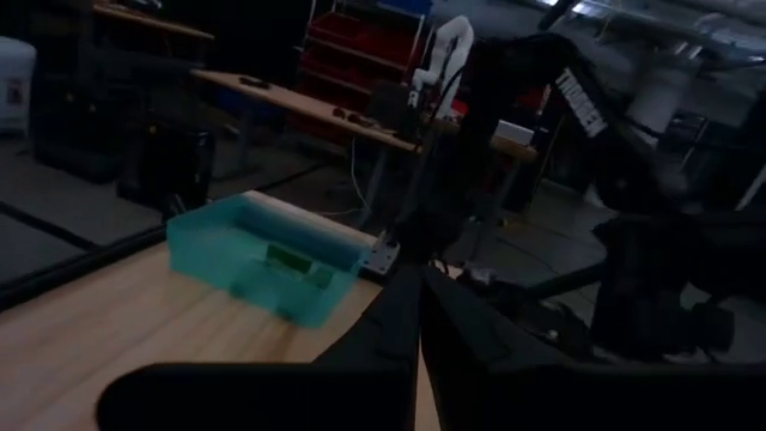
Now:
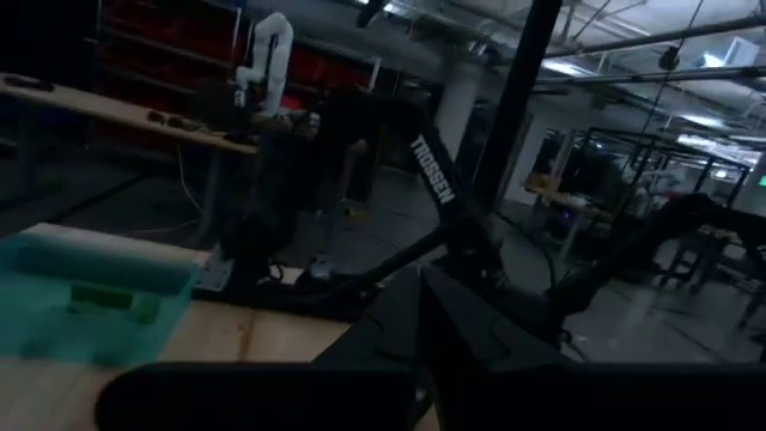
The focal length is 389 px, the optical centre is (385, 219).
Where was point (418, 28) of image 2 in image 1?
[612, 29]
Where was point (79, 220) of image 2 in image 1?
[271, 196]
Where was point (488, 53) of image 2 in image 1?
[703, 56]
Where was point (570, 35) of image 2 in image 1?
out of view
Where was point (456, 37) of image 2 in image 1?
[661, 38]
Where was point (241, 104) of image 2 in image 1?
[413, 105]
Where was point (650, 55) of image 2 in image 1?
out of view
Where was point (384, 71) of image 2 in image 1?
hidden
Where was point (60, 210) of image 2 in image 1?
[259, 186]
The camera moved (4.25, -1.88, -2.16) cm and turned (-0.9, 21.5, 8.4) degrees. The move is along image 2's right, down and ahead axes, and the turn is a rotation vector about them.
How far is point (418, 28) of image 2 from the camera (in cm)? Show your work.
Same point in image 1: (612, 29)
Lens distortion: small
With the camera's turn undone = (612, 29) rotated by (0.9, -21.5, -8.4) degrees = (420, 26)
Parallax in x = 420 − 418 = 2 px, too small to triangulate
Estimated depth ≈ 463.4 cm
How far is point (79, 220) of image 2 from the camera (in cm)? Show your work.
Same point in image 1: (271, 196)
Lens distortion: small
With the camera's turn undone = (271, 196) rotated by (0.9, -21.5, -8.4) degrees = (80, 217)
Parallax in y = 217 − 220 = -3 px, too small to triangulate
Estimated depth ≈ 244.2 cm
